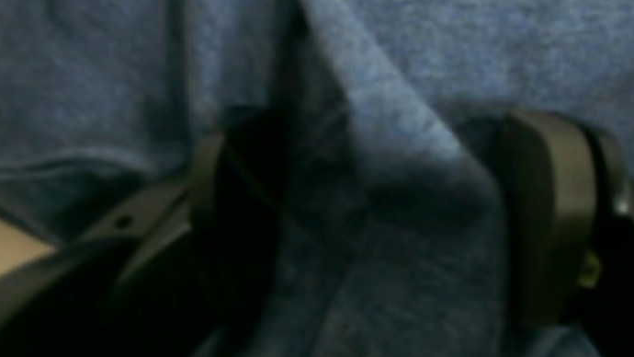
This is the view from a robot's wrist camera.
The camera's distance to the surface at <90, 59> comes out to 9.9 centimetres.
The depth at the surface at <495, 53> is 9.5 centimetres.
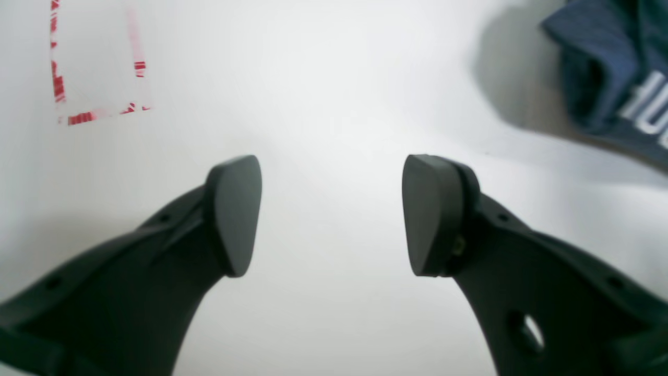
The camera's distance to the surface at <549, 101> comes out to 23.1 centimetres.
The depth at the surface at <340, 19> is 25.3 centimetres.
